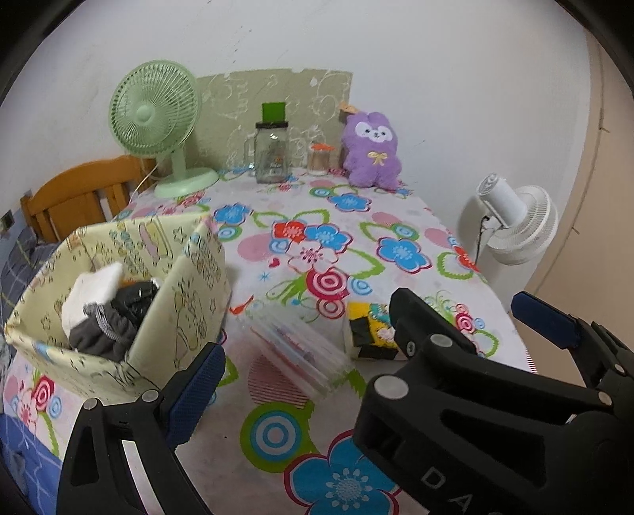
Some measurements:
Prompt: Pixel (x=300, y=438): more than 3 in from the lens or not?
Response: Yes

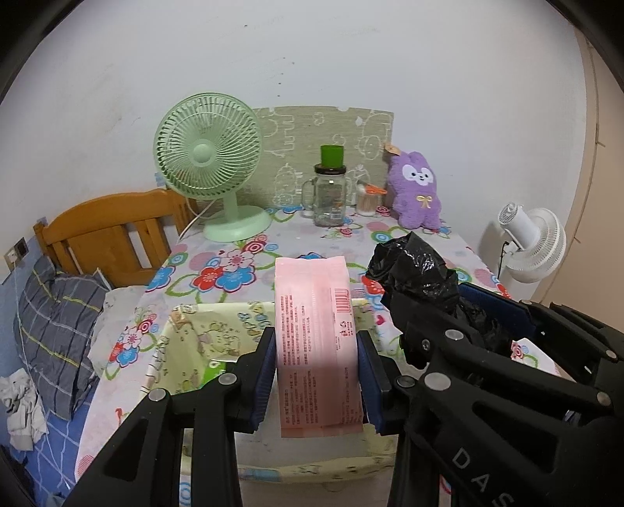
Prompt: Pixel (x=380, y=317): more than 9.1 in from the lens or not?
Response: Yes

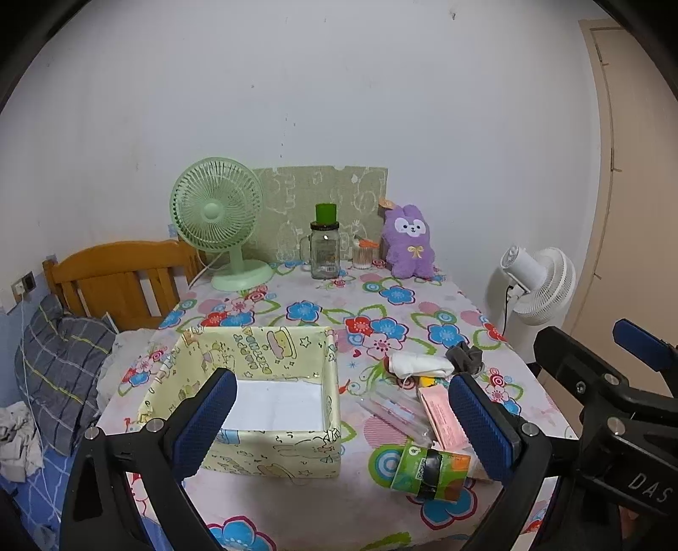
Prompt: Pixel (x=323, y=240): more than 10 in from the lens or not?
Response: Yes

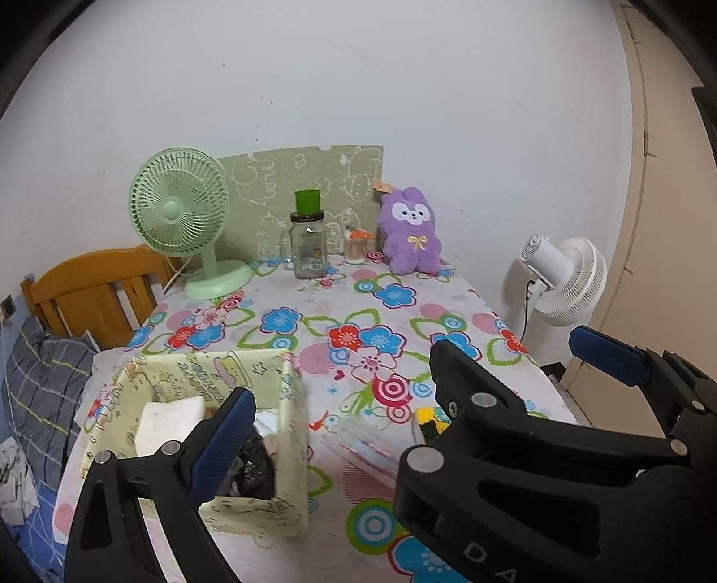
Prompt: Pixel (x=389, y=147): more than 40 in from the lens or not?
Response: No

